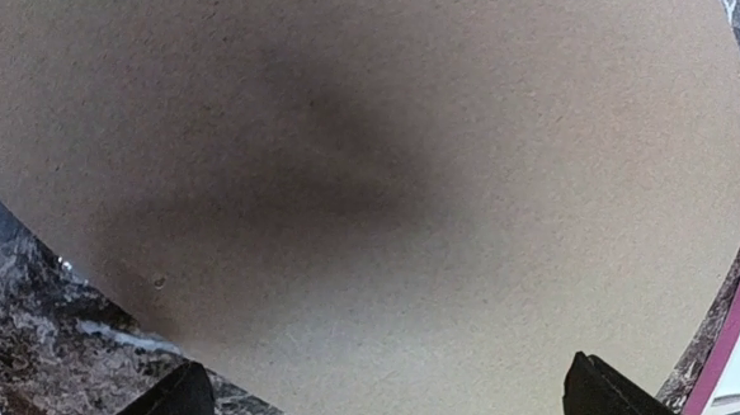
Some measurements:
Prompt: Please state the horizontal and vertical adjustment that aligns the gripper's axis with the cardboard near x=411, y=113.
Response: Move the gripper 7 millimeters to the right and 47 millimeters up.

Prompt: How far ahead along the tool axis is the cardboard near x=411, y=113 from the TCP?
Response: About 62 millimeters along the axis.

